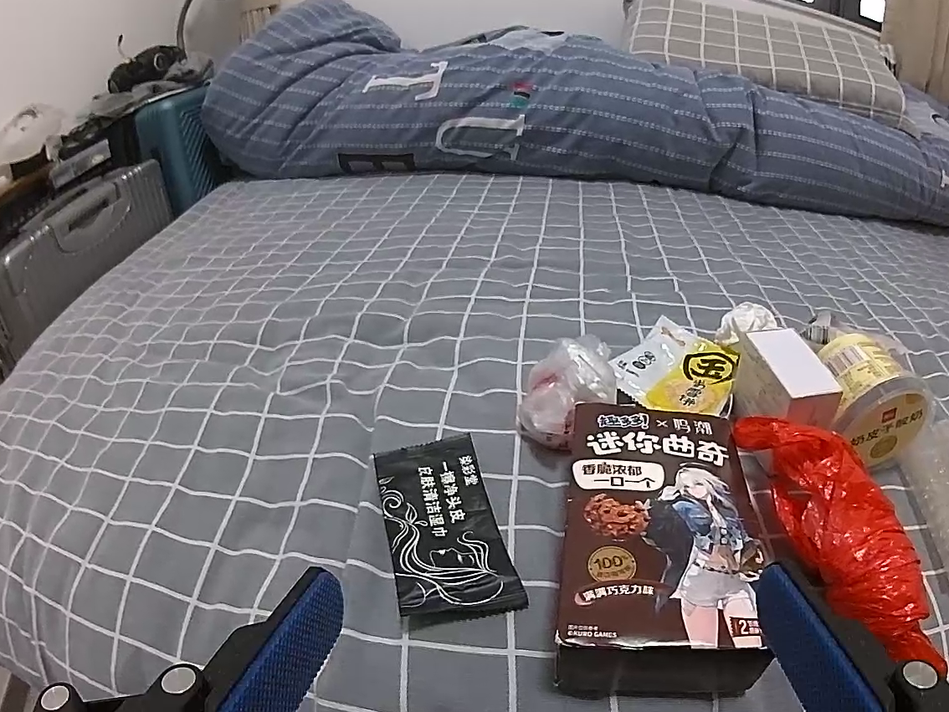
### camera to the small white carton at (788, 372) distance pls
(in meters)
0.29 meters

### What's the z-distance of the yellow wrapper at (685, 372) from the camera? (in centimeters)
37 centimeters

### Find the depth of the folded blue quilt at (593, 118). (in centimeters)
71 centimeters

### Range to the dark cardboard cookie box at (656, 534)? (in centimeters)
22 centimeters

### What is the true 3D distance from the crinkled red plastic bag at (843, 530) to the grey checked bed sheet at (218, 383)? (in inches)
17 inches

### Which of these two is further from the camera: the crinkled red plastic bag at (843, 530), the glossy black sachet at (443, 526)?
the glossy black sachet

